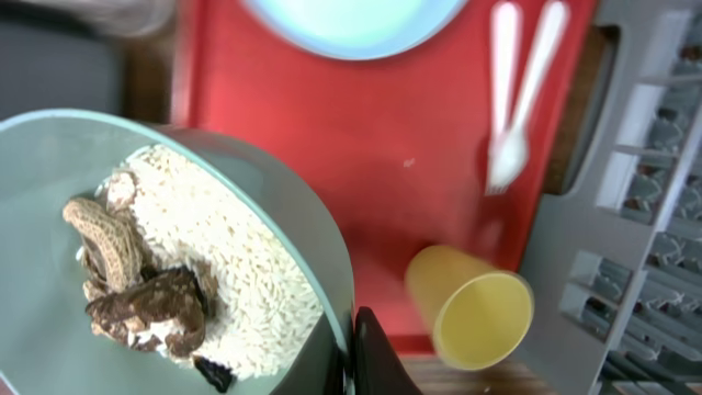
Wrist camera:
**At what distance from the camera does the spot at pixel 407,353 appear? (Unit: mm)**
That's 340mm.

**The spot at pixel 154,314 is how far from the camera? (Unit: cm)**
Around 11.8cm.

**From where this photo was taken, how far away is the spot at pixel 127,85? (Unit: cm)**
The spot at pixel 127,85 sits about 23.9cm away.

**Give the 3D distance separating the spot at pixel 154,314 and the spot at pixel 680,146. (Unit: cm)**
Approximately 32.2cm.

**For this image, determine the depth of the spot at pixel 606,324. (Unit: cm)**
Roughly 27.1cm.

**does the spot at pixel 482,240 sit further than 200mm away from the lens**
Yep.

